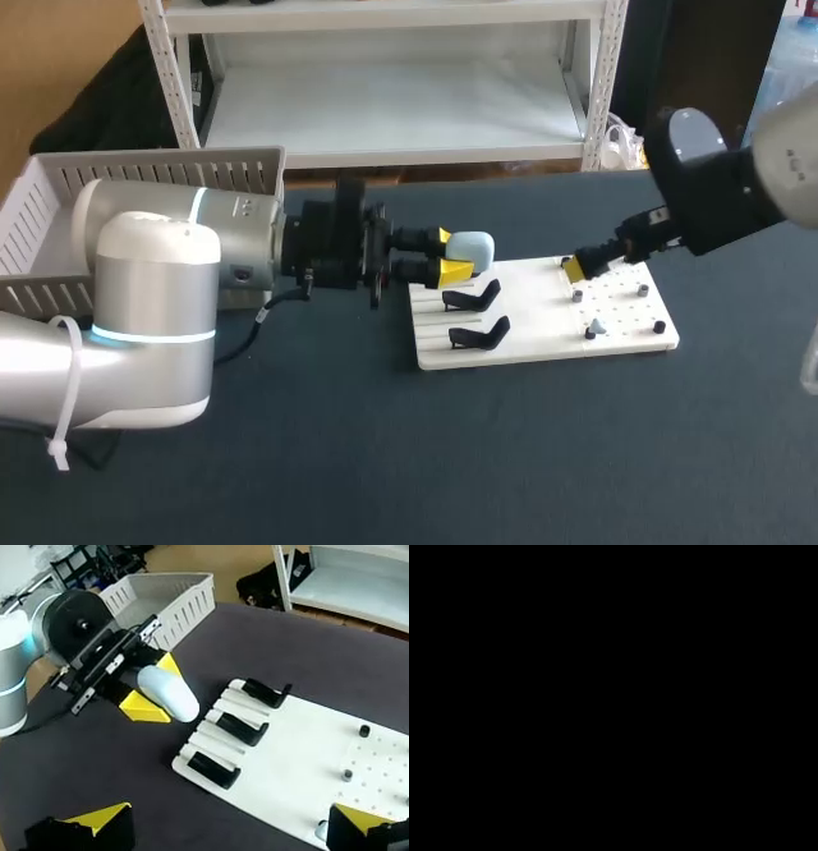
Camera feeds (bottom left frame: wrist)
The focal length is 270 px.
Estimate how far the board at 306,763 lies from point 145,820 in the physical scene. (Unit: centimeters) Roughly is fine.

21 cm

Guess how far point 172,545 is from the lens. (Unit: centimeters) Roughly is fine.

364 cm

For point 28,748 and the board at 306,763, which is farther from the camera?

Point 28,748

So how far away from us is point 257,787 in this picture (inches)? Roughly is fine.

11 in

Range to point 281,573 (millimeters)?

1446 mm

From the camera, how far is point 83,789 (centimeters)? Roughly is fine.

37 cm

